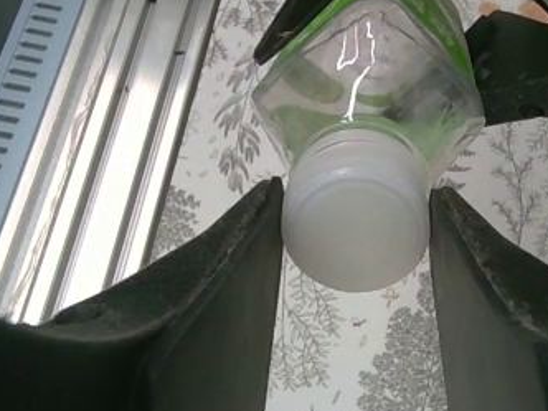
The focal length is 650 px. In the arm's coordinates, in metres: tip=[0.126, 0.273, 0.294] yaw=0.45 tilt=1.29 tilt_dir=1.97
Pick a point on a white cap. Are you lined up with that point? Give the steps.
White cap: at (357, 185)
Spot straight below the gripper: (355, 199)
Gap right in the picture: about -0.002 m
Gap up in the picture: about -0.002 m
Picture right, in the arm's axes = (cos(yaw), sin(yaw)) = (cos(0.45), sin(0.45)) = (0.900, 0.435)
Picture up, in the arm's axes = (-sin(yaw), cos(yaw)) = (-0.435, 0.900)
Move = gap right * picture right + gap up * picture up = -0.002 * (0.900, 0.435) + (-0.002) * (-0.435, 0.900) = (-0.001, -0.003) m
Target = tip + move = (0.126, 0.273) + (-0.001, -0.003) = (0.125, 0.270) m
Distance to move = sqrt((-0.001)^2 + (-0.003)^2) = 0.003 m
Lined up (within 0.02 m)? 0.003 < 0.02, so yes
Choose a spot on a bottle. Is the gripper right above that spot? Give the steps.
Bottle: at (368, 101)
Spot straight below the gripper: (355, 199)
Gap right in the picture: about 0.004 m
Gap up in the picture: about 0.026 m
Picture right, in the arm's axes = (cos(yaw), sin(yaw)) = (cos(0.45), sin(0.45)) = (0.900, 0.435)
Picture up, in the arm's axes = (-sin(yaw), cos(yaw)) = (-0.435, 0.900)
Move = gap right * picture right + gap up * picture up = 0.004 * (0.900, 0.435) + 0.026 * (-0.435, 0.900) = (-0.008, 0.025) m
Target = tip + move = (0.126, 0.273) + (-0.008, 0.025) = (0.118, 0.298) m
Distance to move = sqrt((-0.008)^2 + 0.025^2) = 0.026 m
Lined up (within 0.02 m)? 0.026 >= 0.02, so no
